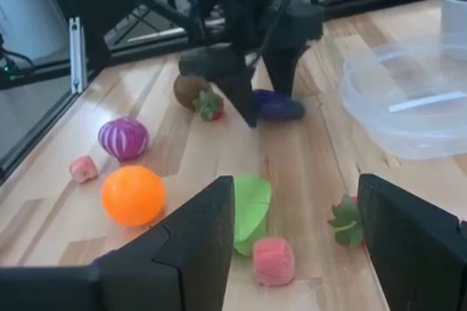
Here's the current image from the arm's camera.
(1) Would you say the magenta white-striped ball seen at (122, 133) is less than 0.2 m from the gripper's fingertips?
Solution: nope
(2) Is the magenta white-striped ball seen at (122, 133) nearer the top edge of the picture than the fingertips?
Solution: yep
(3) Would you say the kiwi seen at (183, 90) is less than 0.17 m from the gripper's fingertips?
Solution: nope
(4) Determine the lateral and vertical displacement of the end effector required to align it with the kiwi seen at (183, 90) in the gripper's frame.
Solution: 0.116 m to the left; 0.073 m down
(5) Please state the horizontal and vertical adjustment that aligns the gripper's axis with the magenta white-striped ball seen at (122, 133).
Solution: 0.166 m to the left; 0.096 m down
